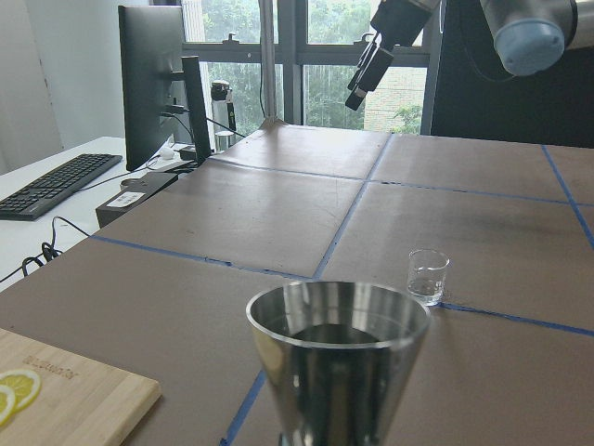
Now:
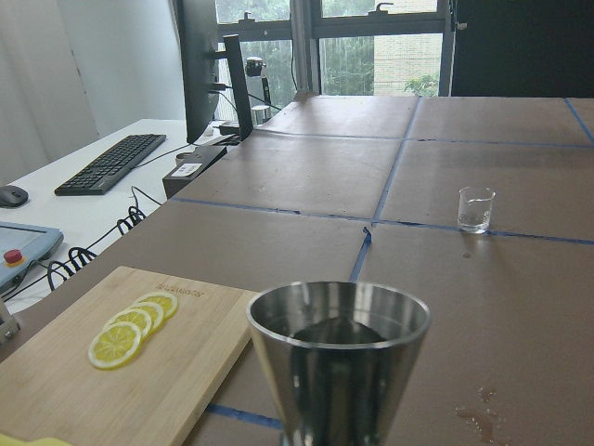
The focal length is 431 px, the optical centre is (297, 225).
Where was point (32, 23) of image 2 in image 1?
[0, 29]
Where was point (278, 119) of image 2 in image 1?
[238, 148]
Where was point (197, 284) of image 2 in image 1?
[74, 360]
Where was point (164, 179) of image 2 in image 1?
[98, 209]
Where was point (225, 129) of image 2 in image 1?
[186, 154]
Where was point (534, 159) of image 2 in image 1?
[503, 214]
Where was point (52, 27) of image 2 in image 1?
[20, 34]
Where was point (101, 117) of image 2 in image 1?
[67, 130]
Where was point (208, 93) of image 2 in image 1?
[159, 116]
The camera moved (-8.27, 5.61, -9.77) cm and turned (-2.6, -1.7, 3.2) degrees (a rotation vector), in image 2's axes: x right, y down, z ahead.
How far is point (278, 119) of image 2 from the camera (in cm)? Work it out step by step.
In image 1: (238, 148)
Lens distortion: small
Without the rotation = (238, 148) rotated by (2.6, 1.7, -3.2) degrees = (246, 131)
Parallax in x = 246 - 278 = -32 px
Pixels from centre = 246 - 297 = -51 px
Depth = (focal length × move right - pixels from centre × move ahead) / parallax = (431 × (-8.27) - (-51) × (-9.77)) / (-32) = (-3564.37 - 498.27) / (-32) = -4062.64 / (-32) = 127.0 cm
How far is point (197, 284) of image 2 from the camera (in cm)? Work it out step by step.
In image 1: (74, 360)
Lens distortion: small
Without the rotation = (74, 360) rotated by (2.6, 1.7, -3.2) degrees = (100, 349)
Parallax in x = 100 - 197 = -97 px
Pixels from centre = 100 - 297 = -197 px
Depth = (focal length × move right - pixels from centre × move ahead) / parallax = (431 × (-8.27) - (-197) × (-9.77)) / (-97) = (-3564.37 - 1924.69) / (-97) = -5489.06 / (-97) = 56.6 cm
